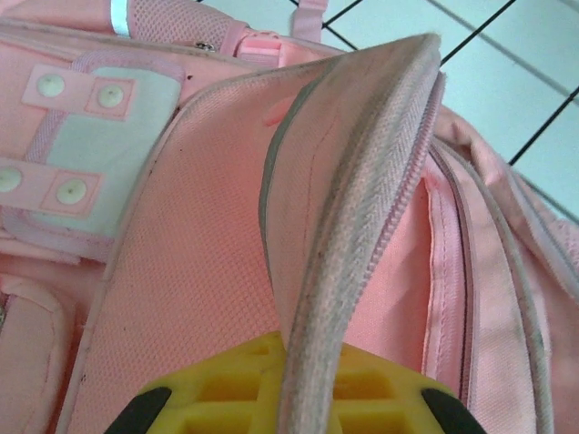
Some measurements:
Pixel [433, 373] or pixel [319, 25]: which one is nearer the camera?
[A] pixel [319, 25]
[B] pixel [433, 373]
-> [B] pixel [433, 373]
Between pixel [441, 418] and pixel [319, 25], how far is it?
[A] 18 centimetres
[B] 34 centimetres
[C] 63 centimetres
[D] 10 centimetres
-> [B] 34 centimetres
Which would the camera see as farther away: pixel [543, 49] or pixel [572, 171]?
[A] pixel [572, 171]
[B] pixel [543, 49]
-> [B] pixel [543, 49]
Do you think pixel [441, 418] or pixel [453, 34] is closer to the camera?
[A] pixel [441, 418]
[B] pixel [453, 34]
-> [A] pixel [441, 418]
